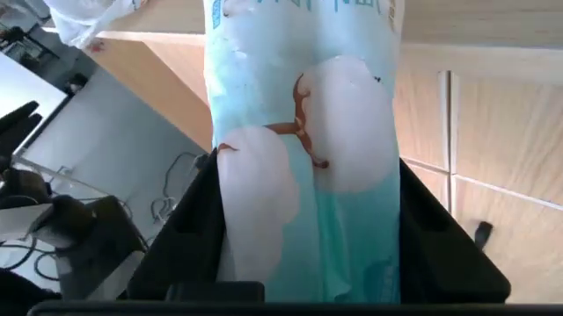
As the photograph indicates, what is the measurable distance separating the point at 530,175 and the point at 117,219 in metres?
0.647

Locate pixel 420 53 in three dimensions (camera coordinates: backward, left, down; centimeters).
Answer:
(-16.6, -7.9, -6.4)

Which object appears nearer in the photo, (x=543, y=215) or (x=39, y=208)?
(x=543, y=215)

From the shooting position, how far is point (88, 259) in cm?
55.8

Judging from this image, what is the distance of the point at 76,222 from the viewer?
556 millimetres

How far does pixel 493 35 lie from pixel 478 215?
0.718 ft

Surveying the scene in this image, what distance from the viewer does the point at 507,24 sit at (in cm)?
14.4

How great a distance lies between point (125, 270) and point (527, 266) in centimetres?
60.0

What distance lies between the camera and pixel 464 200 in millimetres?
284

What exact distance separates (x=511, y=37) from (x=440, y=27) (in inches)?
1.40

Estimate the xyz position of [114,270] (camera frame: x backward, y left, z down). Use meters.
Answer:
(-0.523, 0.303, 0.191)

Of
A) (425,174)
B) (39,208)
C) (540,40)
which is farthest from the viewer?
(39,208)

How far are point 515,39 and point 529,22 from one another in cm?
1.2

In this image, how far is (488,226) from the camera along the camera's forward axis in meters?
0.311

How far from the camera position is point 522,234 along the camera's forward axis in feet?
0.932

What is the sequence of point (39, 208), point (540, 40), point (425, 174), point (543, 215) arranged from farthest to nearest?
point (39, 208) > point (425, 174) > point (543, 215) > point (540, 40)

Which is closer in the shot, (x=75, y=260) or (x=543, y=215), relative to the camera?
(x=543, y=215)

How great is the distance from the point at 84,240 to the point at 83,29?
39.9 cm

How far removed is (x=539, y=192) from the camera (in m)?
0.204

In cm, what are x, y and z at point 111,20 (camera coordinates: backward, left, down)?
(-45.7, 27.5, -23.1)

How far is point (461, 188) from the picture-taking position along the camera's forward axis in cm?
26.5

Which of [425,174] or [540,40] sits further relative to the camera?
[425,174]

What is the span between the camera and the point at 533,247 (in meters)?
0.296
